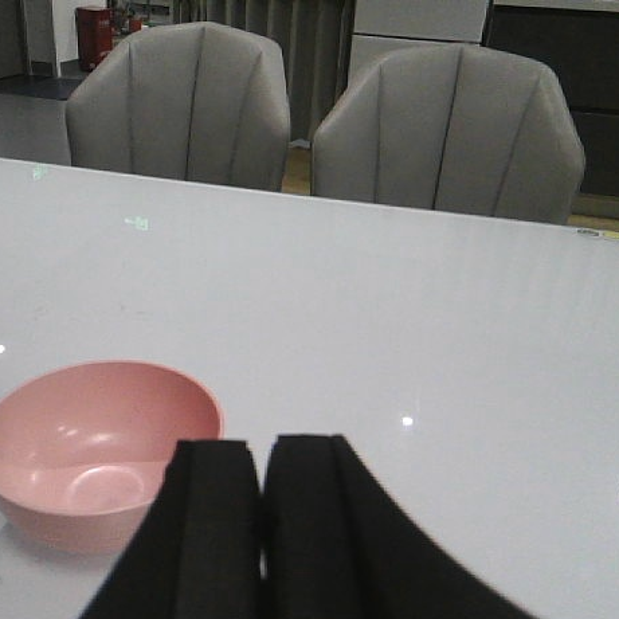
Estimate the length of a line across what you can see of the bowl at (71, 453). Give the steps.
Actual span ≈ 12.9 cm
Edge pixels: (16, 525), (156, 366)
Span in pixels = √((156 − 16)² + (525 − 366)²) = 212 px
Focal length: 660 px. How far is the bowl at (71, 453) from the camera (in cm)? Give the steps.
Distance from the camera = focal length × actual span ÷ span in pixels = 660 × 12.9 ÷ 212 = 40.2 cm
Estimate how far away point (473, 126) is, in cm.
124.6
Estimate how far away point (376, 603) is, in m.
0.073
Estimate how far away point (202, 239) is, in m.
0.776
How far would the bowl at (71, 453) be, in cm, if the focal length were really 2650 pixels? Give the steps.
Distance from the camera = focal length × actual span ÷ span in pixels = 2650 × 12.9 ÷ 212 = 161.2 cm
